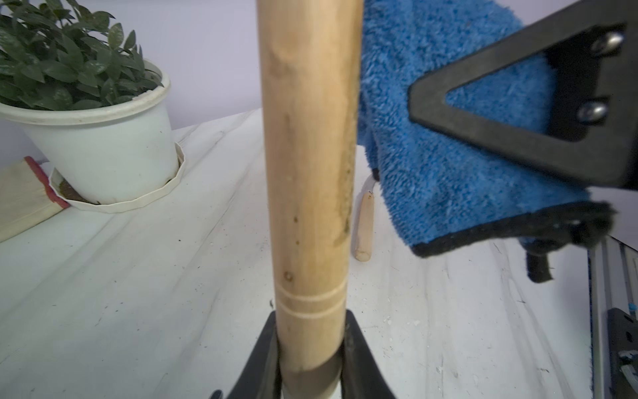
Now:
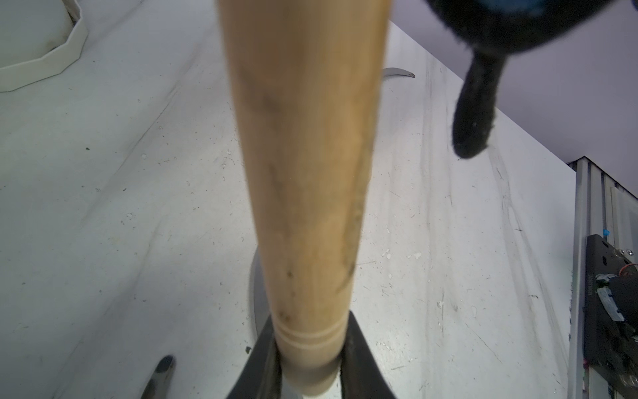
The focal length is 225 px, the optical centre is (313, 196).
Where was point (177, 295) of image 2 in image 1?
[227, 344]
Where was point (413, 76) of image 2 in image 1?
hidden
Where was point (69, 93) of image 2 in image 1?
[172, 205]
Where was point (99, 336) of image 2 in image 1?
[177, 370]
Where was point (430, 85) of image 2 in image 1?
hidden
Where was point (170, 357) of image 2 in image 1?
[220, 391]
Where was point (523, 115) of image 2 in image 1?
hidden
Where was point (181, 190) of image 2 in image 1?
[233, 267]
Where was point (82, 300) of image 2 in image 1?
[169, 343]
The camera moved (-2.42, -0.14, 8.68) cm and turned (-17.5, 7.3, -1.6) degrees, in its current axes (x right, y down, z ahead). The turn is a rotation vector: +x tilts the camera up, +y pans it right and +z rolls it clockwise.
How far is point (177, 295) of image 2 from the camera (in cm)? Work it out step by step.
Same point in image 1: (227, 344)
Lens distortion: small, but non-square pixels can throw off triangulation
Estimated depth ≈ 16.4 cm
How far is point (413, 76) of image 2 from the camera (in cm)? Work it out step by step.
Same point in image 1: hidden, so can't triangulate
Estimated depth ≈ 40.5 cm
